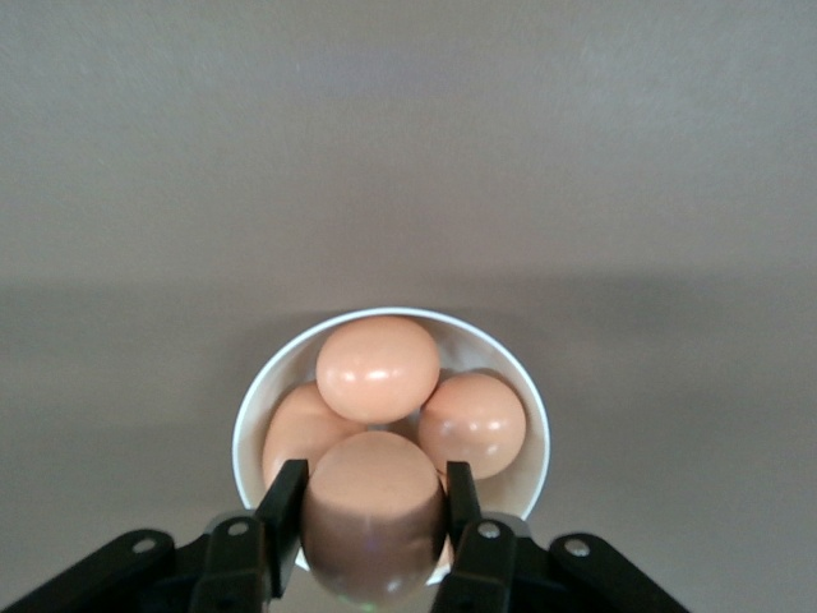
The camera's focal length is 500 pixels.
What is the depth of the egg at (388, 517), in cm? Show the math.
True size: about 3.7 cm
Opposite edges: (303, 517), (441, 517)
Apparent size = 441 - 303 = 138 px
Distance from the camera = focal length * true size / apparent size = 500 * 3.7 / 138 = 13.4 cm
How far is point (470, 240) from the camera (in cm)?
20.7
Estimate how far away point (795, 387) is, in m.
0.234
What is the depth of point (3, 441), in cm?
21.8
